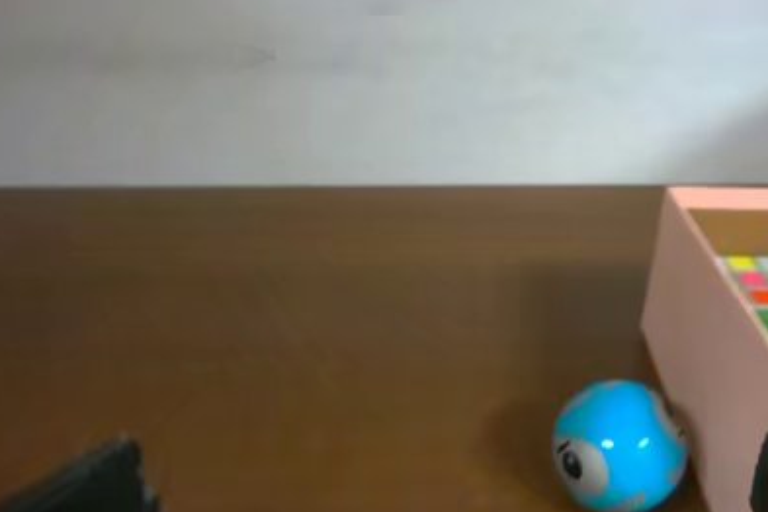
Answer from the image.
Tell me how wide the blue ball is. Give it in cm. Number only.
5.4
